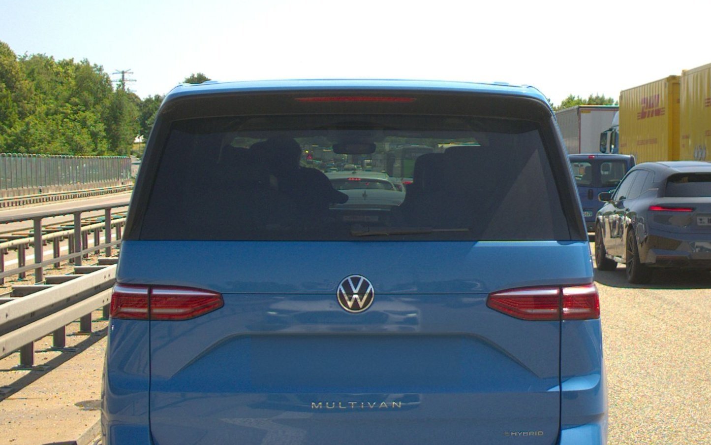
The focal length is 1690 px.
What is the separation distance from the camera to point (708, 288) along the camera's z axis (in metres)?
22.4

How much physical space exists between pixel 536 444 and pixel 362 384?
2.08 feet

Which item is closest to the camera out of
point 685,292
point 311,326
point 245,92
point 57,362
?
point 311,326

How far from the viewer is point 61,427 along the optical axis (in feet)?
31.8

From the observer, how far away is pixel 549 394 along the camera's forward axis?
229 inches

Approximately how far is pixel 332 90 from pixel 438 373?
111 cm

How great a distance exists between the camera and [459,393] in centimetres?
586

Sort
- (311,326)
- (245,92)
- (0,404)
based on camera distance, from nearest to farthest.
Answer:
(311,326) → (245,92) → (0,404)

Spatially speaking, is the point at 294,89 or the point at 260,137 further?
the point at 294,89

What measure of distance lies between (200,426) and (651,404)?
609cm

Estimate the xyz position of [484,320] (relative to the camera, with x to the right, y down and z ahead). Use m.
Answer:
(0.45, 0.34, 5.84)

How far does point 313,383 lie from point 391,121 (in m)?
0.95

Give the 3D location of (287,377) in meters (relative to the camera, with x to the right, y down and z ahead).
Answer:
(-0.23, 0.52, 5.67)

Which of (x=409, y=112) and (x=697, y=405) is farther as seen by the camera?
(x=697, y=405)

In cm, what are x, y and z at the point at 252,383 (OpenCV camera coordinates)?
(-36, 55, 586)

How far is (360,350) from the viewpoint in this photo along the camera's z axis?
19.3 feet

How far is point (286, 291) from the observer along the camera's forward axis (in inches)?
225

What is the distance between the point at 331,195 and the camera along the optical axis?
21.0 feet

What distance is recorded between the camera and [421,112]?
5854 mm

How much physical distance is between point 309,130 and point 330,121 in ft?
0.30

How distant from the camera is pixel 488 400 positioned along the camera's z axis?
230 inches

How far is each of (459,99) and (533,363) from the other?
0.94m

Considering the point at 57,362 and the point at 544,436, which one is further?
the point at 57,362
